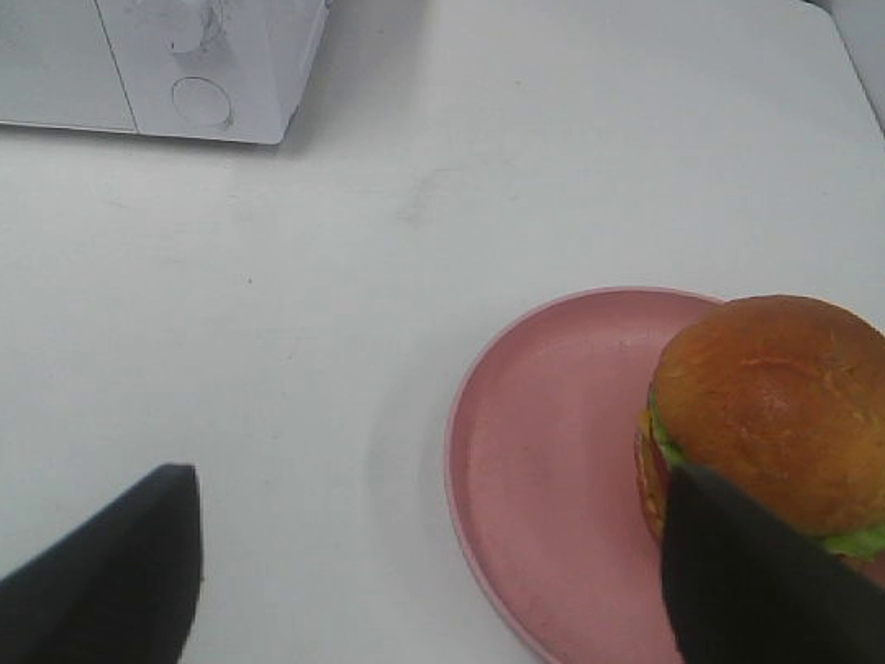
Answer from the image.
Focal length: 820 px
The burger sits twenty-two centimetres from the gripper's fingertips.
